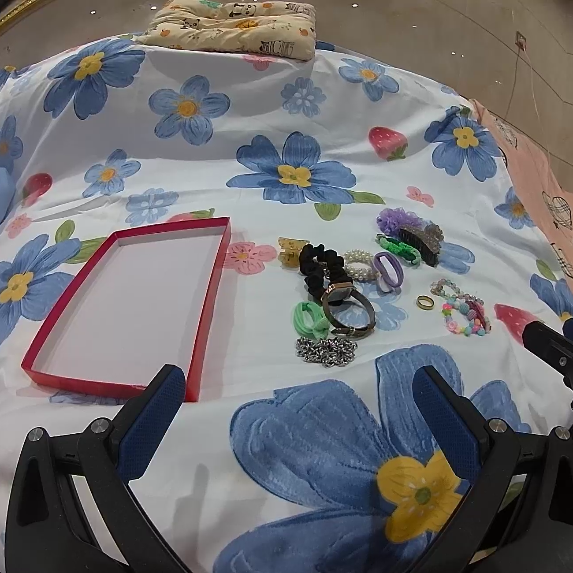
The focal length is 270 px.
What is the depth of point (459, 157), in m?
0.601
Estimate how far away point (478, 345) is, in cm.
24.9
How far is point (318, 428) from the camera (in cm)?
17.0
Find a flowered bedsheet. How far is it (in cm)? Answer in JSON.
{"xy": [295, 466], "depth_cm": 15.4}
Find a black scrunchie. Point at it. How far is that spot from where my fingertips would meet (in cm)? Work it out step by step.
Where the fingertips would meet: at (298, 361), depth ≈ 13.1 cm
Black scrunchie: at (310, 255), depth ≈ 33.6 cm
Forward = object depth − fingertip depth = 33.6 − 13.1 = 20.5 cm
Right of the fingertips ≈ 1.5 cm
Down from the fingertips ≈ -7.8 cm
Distance = √(forward² + right² + down²) = √(20.5² + 1.5² + (-7.8)²) = 22.0 cm
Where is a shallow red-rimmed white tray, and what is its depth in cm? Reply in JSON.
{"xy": [136, 311], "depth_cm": 27.4}
